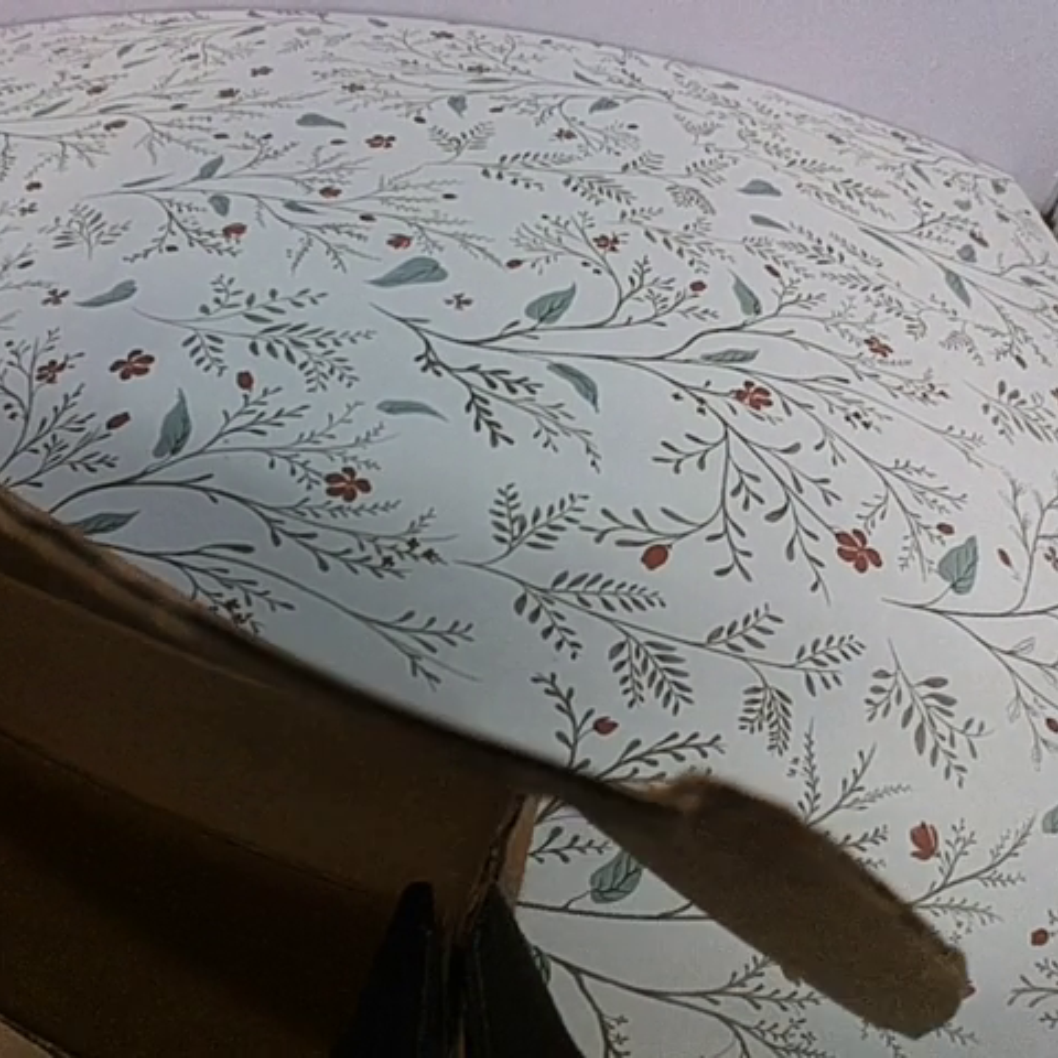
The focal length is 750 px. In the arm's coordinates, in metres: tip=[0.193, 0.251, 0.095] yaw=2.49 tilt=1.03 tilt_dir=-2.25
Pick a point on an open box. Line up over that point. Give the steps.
Open box: at (131, 772)
Where the gripper would land: (437, 938)
Offset right in the image ~ -0.080 m
Offset up in the image ~ 0.040 m
Image right, in the arm's axes = (cos(yaw), sin(yaw)) = (cos(2.49), sin(2.49)) = (-0.795, 0.606)
Image up, in the arm's axes = (-sin(yaw), cos(yaw)) = (-0.606, -0.795)
Move = offset right * image right + offset up * image up = -0.080 * (-0.795, 0.606) + 0.040 * (-0.606, -0.795) = (0.039, -0.080) m
Goal = tip + move = (0.193, 0.251) + (0.039, -0.080) = (0.232, 0.171) m
Distance to move = sqrt(0.039**2 + (-0.080)**2) = 0.089 m
Lined up already (within 0.02 m)? 0.089 >= 0.02, so no
